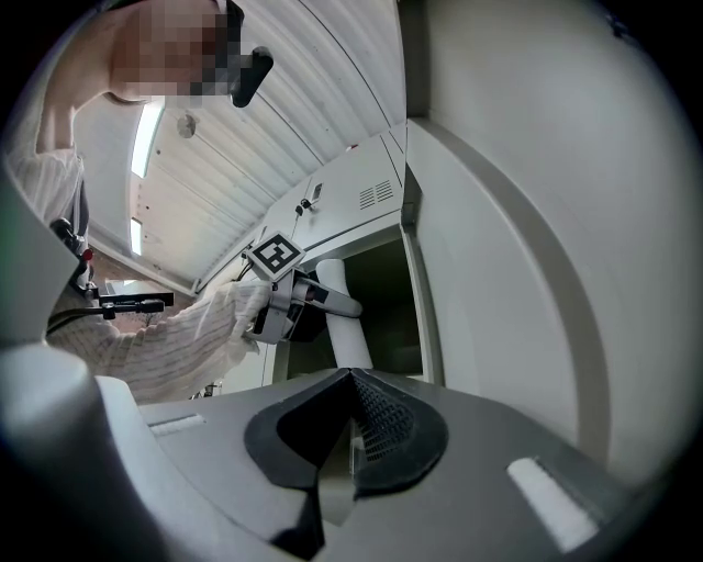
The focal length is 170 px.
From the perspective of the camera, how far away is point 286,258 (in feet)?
0.739

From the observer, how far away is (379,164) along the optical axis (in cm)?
35.1

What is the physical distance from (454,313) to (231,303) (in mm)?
250

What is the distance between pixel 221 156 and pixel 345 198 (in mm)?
1924

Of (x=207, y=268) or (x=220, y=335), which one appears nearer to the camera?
(x=220, y=335)

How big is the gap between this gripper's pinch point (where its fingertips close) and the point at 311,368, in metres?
0.257

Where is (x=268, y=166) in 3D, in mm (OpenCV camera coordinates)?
(-864, -1196, 1395)

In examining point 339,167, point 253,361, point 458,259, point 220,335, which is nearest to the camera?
point 458,259

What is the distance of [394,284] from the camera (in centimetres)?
42.3

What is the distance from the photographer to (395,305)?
0.588 metres

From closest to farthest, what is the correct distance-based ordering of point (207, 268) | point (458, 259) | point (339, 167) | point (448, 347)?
point (458, 259), point (448, 347), point (339, 167), point (207, 268)

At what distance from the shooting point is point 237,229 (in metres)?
2.132

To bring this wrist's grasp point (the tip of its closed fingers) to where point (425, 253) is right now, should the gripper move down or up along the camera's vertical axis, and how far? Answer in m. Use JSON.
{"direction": "up", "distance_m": 0.089}

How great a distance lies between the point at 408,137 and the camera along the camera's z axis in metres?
0.124

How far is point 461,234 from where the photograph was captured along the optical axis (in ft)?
0.239

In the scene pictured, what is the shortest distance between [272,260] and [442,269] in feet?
0.686

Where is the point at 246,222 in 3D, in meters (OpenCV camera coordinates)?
(-1.490, -0.847, 2.028)

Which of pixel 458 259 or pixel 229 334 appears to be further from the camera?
pixel 229 334

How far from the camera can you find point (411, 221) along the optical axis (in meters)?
0.224

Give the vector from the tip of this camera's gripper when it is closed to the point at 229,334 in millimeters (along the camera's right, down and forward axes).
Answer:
(-152, 14, 74)

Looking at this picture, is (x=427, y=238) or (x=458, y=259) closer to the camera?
(x=458, y=259)

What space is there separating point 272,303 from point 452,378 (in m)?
0.218

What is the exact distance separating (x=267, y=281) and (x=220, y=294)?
67 millimetres

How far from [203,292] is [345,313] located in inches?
171.99

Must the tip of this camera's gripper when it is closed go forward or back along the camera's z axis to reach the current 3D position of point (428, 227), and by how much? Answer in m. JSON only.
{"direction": "forward", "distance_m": 0.061}

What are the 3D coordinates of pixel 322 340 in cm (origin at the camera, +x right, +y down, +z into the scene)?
(-7.0, 13.6, 37.0)

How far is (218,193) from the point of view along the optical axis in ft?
5.072
